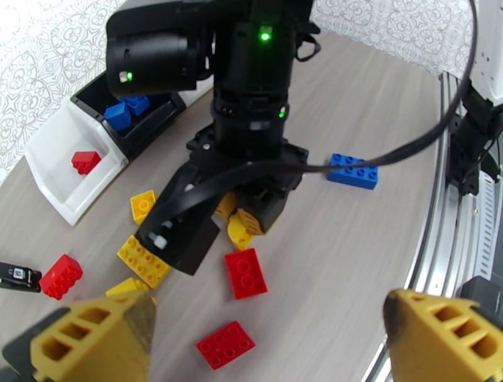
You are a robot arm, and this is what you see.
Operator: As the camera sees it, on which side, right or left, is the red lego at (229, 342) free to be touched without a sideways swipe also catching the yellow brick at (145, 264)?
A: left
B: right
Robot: B
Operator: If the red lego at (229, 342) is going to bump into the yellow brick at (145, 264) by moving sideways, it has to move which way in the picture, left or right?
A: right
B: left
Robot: B
